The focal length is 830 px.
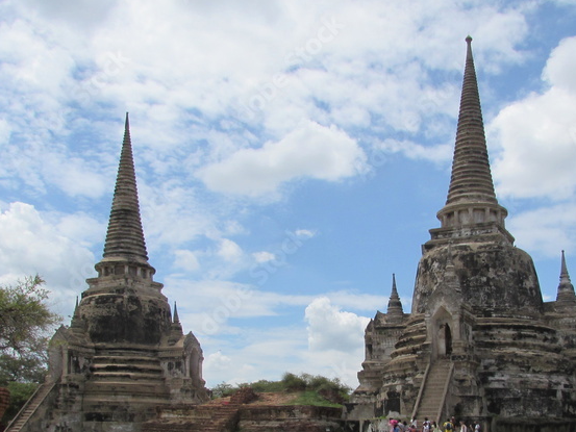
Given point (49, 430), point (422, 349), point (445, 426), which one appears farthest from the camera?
point (49, 430)

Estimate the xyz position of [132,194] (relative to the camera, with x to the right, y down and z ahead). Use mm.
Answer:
(-9344, -1336, 50918)

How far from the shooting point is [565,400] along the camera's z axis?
112ft

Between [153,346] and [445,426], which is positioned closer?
[445,426]

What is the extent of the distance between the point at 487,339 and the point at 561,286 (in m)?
6.49

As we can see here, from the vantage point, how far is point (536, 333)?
35.4 meters

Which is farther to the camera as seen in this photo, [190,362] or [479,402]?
[190,362]

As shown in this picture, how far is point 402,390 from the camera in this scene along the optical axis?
34290mm

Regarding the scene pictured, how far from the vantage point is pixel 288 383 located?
65.2 metres

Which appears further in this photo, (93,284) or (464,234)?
(93,284)

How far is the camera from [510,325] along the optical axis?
115ft

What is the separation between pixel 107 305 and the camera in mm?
46955

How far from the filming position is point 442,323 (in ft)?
113

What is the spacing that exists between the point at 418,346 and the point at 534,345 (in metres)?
5.06

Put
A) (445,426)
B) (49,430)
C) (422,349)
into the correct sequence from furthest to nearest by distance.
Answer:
(49,430) > (422,349) > (445,426)

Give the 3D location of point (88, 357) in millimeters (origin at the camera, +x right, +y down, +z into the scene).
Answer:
(-10631, 7553, 45301)

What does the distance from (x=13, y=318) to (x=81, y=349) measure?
813 inches

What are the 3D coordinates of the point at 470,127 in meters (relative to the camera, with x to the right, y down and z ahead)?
(9.32, -4.53, 41.82)

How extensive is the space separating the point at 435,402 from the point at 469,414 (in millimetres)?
1558

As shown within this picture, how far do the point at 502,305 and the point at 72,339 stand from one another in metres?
22.8

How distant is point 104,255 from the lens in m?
49.0

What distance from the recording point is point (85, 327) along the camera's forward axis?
153ft

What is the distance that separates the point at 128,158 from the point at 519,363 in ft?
91.7
